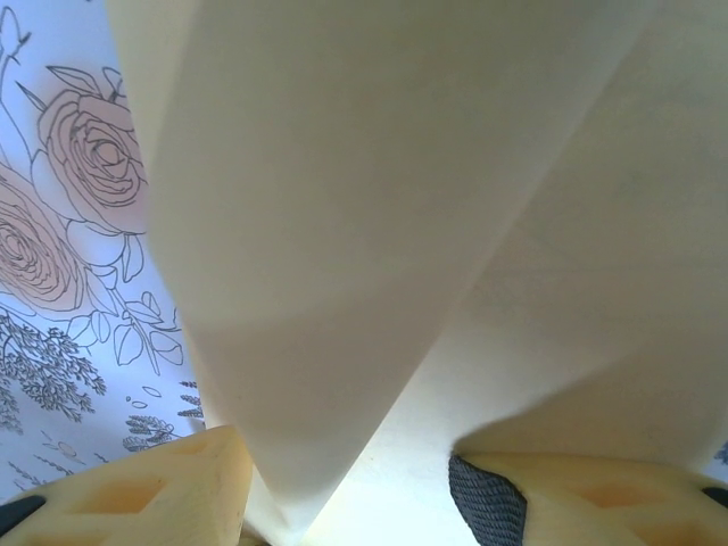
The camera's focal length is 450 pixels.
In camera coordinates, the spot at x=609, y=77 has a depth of 4.6 cm.
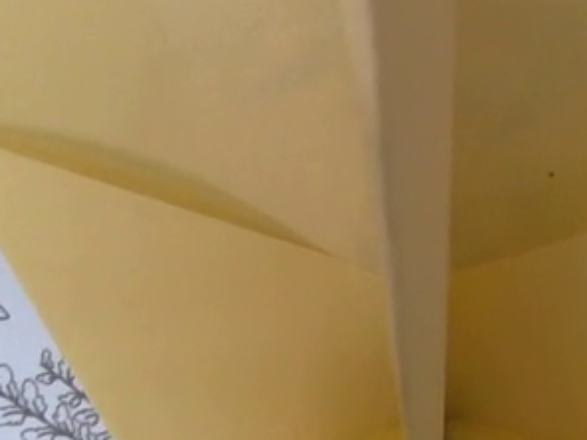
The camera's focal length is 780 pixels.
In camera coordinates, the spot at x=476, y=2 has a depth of 8.0 cm.
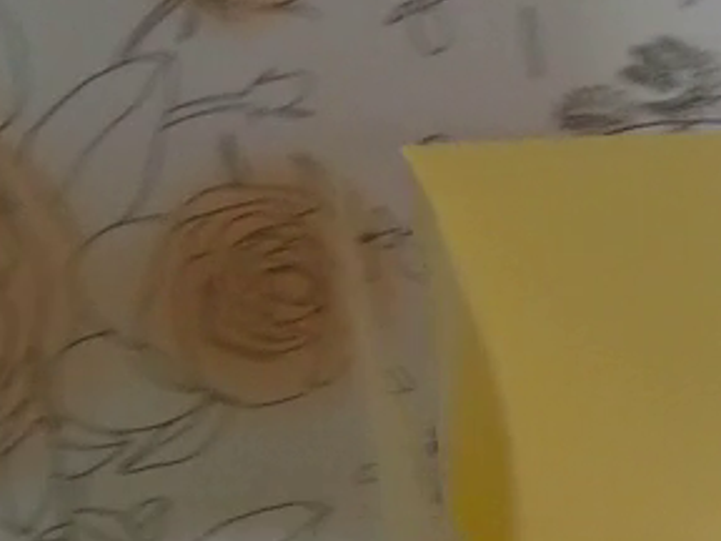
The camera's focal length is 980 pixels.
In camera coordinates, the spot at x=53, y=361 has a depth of 10.8 cm.
